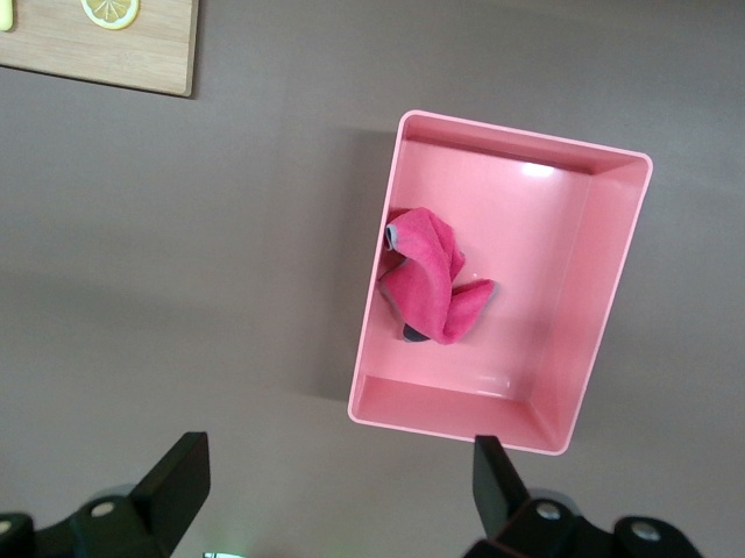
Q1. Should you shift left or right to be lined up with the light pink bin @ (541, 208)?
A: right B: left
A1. A

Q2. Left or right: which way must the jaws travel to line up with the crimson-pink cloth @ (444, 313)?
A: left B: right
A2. B

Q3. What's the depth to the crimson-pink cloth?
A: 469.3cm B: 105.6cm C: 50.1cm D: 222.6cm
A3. C

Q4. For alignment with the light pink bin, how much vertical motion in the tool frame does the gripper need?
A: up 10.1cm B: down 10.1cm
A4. A

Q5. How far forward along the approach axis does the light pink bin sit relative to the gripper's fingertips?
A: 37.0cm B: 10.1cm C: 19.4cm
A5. A

